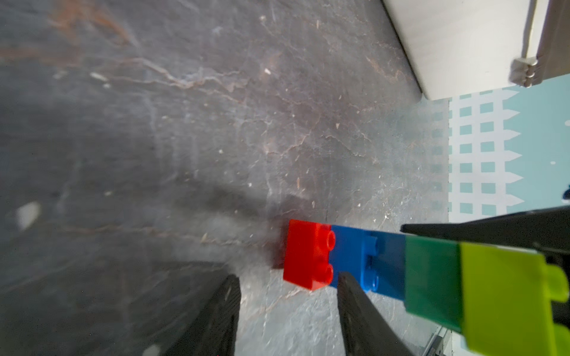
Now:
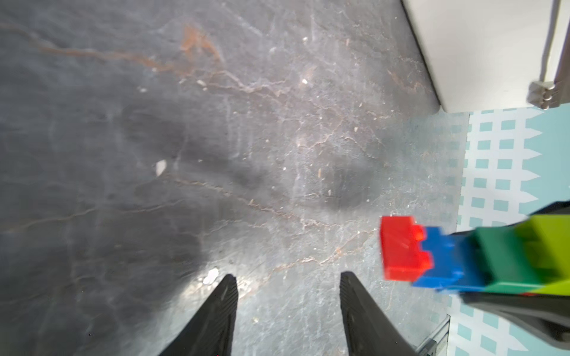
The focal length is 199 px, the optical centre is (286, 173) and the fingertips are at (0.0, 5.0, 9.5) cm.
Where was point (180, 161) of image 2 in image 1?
[68, 199]
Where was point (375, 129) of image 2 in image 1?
[359, 124]
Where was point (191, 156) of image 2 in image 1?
[91, 189]
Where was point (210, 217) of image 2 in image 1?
[135, 273]
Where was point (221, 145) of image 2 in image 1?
[146, 166]
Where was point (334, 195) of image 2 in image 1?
[319, 206]
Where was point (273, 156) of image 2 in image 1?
[232, 170]
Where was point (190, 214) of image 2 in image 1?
[98, 277]
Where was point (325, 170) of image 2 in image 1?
[305, 178]
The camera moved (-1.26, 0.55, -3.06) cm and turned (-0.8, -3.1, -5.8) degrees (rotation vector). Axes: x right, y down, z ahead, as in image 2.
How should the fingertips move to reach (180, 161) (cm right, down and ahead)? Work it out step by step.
Match in image 1: (68, 199)
Lens distortion: small
With the camera's turn undone = (68, 199) rotated by (0.8, 3.1, 5.8) degrees = (89, 174)
Disparity in x = 89 - 180 = -91 px
Pixels from centre = 89 - 286 = -197 px
Depth = (focal length · move right - pixels from centre · move ahead) / disparity = (199 · (-1.26) - (-197) · (-3.06)) / (-91) = (-250.74 - 602.82) / (-91) = -853.56 / (-91) = 9.4 cm
Right of the camera = (x - centre x) · depth / focal length = (180 - 286) · 9.4 / 199 = -5.0 cm
Down from the camera = (y - centre y) · depth / focal length = (161 - 173) · 9.4 / 199 = -0.6 cm
From the fingertips = (right, down, depth) - fingertips = (-5.0, -0.6, 9.4) - (0.0, 5.0, 9.5) = (-5.0, -5.6, -0.1) cm
Is that point where the fingertips would close? no
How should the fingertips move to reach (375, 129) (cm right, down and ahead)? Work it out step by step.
Match in image 1: (359, 124)
Lens distortion: small
With the camera's turn undone = (359, 124) rotated by (0.8, 3.1, 5.8) degrees = (377, 128)
Disparity in x = 377 - 375 = 2 px, too small to triangulate
Depth by eye ≈ 22.2 cm
Right of the camera ≈ 9.9 cm
Down from the camera ≈ -4.5 cm
From the fingertips = (right, down, depth) - fingertips = (9.9, -4.5, 22.2) - (0.0, 5.0, 9.5) = (9.9, -9.5, 12.7) cm
Is that point where the fingertips would close? no
